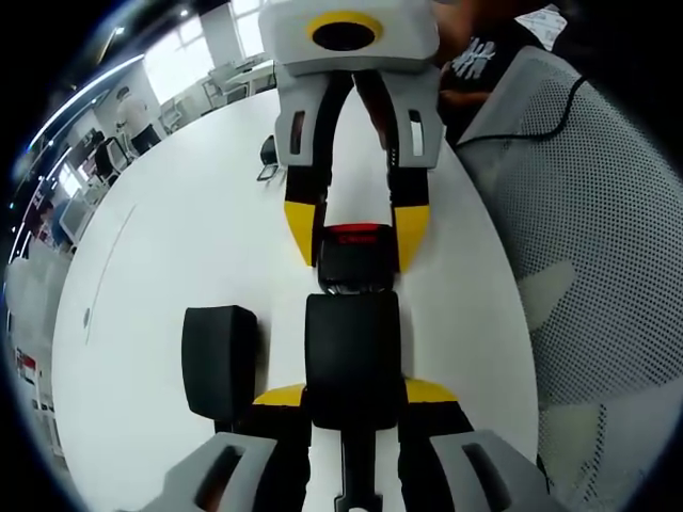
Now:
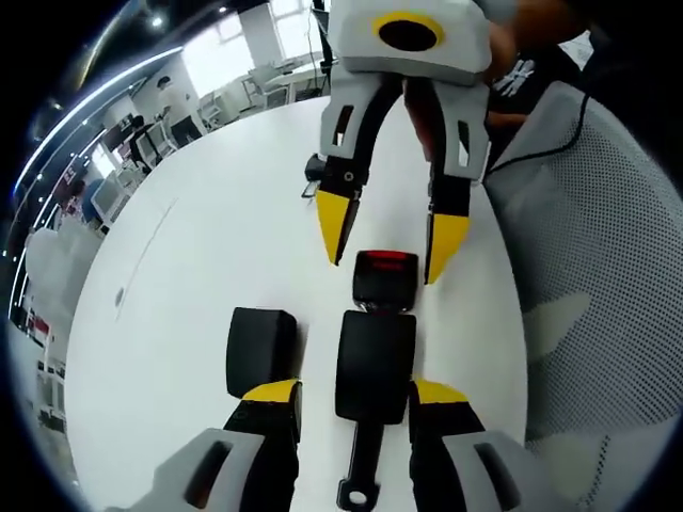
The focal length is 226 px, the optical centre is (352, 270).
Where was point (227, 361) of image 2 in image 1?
[184, 370]
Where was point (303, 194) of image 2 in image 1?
[259, 177]
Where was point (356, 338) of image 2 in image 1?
[327, 328]
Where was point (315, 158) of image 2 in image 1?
[270, 143]
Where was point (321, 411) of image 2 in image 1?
hidden
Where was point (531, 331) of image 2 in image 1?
[528, 301]
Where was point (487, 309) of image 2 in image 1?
[477, 281]
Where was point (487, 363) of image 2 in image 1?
[486, 341]
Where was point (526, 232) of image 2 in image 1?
[508, 196]
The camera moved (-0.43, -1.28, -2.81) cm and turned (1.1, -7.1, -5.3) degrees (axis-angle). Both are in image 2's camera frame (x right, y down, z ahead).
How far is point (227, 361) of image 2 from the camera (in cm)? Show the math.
In image 1: (184, 370)
Lens distortion: too large to triangulate
Depth by eye: about 14.7 cm
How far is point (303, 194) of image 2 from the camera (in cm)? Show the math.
In image 1: (259, 177)
Lens distortion: too large to triangulate
Depth by eye: about 25.9 cm
